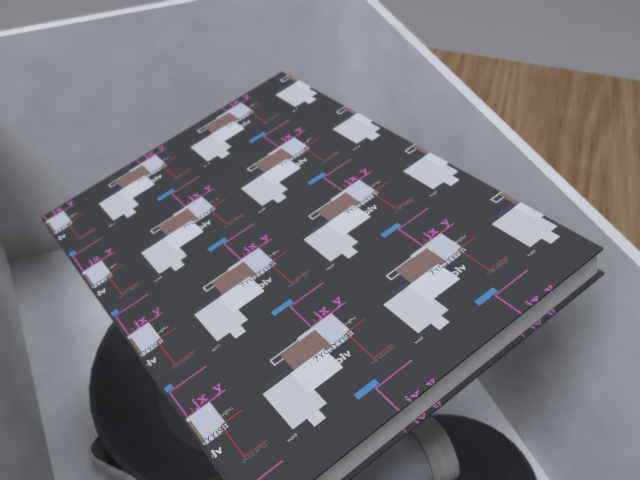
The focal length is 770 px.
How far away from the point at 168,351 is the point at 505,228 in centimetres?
14.0

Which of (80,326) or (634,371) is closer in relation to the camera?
(634,371)

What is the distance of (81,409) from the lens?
17.87 inches

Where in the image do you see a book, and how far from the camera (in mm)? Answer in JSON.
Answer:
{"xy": [312, 279], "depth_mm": 309}

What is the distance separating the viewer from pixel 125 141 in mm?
514

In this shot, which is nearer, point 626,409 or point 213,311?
point 213,311

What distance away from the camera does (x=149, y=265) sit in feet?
1.130

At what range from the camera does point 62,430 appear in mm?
443

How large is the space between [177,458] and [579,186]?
0.381 metres

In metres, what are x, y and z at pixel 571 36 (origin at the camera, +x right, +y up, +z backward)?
(0.688, 0.557, -2.117)

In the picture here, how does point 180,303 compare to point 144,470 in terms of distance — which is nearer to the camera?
point 180,303

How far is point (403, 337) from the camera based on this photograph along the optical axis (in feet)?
0.903

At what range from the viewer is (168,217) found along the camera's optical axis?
14.45 inches

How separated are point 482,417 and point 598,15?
2.028 meters

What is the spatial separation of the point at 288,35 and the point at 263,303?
0.856ft

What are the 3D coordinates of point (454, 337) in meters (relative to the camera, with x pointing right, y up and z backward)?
(0.047, -0.034, -0.269)

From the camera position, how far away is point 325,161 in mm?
365

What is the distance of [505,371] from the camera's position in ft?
1.437
